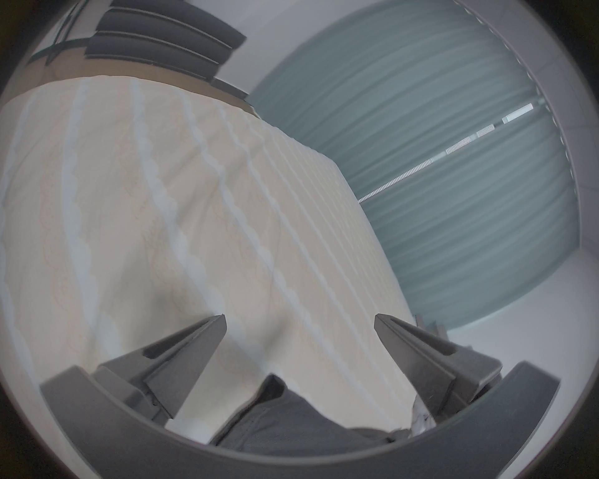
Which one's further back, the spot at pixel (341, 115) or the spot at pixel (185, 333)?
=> the spot at pixel (341, 115)
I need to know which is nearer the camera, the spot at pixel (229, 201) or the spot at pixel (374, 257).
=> the spot at pixel (229, 201)
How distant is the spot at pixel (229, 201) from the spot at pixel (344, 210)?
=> 19.3 inches
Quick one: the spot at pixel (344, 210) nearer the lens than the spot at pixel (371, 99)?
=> yes
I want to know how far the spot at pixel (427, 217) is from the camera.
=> 41.8 inches
